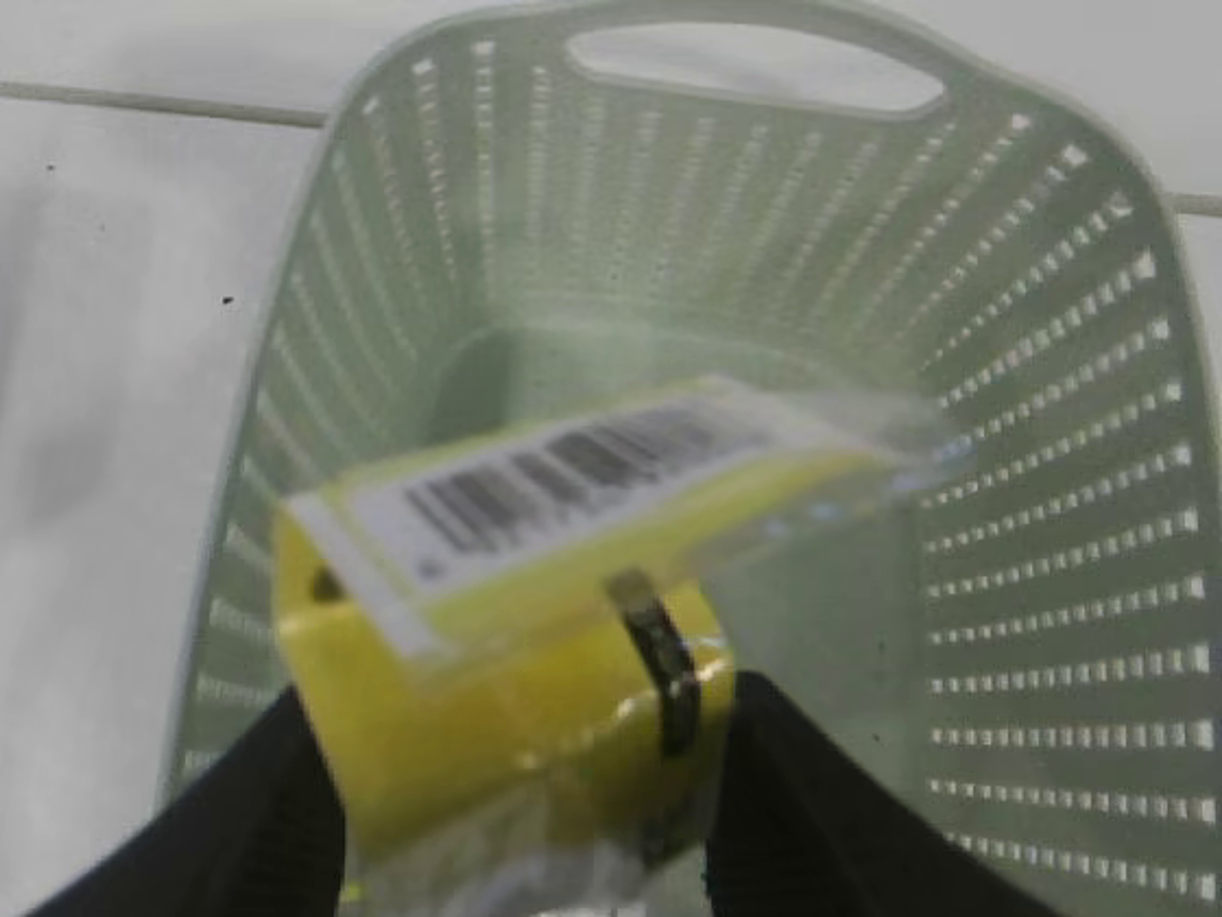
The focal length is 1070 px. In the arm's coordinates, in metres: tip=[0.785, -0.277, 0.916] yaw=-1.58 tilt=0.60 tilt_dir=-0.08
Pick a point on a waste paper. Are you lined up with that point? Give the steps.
Waste paper: at (505, 656)
Going straight down, the gripper lands at: (517, 707)
Error right in the picture ≈ -0.003 m
Error up in the picture ≈ 0.006 m
Picture right, in the arm's axes = (cos(yaw), sin(yaw)) = (cos(-1.58), sin(-1.58)) = (-0.009, -1.000)
Picture up, in the arm's axes = (-sin(yaw), cos(yaw)) = (1.000, -0.009)
Move = error right × picture right + error up × picture up = -0.003 × (-0.009, -1.000) + 0.006 × (1.000, -0.009) = (0.006, 0.003) m
New position = tip + move = (0.785, -0.277) + (0.006, 0.003) = (0.791, -0.274) m
Distance to move = √(0.006² + 0.003²) = 0.007 m
Lined up (within 0.02 m)? 0.007 < 0.02, so yes
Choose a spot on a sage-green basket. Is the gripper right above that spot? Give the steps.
Sage-green basket: at (1046, 503)
Going straight down, the gripper lands at: (517, 707)
Error right in the picture ≈ 0.106 m
Error up in the picture ≈ 0.035 m
Picture right, in the arm's axes = (cos(yaw), sin(yaw)) = (cos(-1.58), sin(-1.58)) = (-0.009, -1.000)
Picture up, in the arm's axes = (-sin(yaw), cos(yaw)) = (1.000, -0.009)
Move = error right × picture right + error up × picture up = 0.106 × (-0.009, -1.000) + 0.035 × (1.000, -0.009) = (0.034, -0.106) m
New position = tip + move = (0.785, -0.277) + (0.034, -0.106) = (0.819, -0.383) m
Distance to move = √(0.034² + (-0.106)²) = 0.111 m
Lined up (within 0.02 m)? 0.111 ≥ 0.02, so no
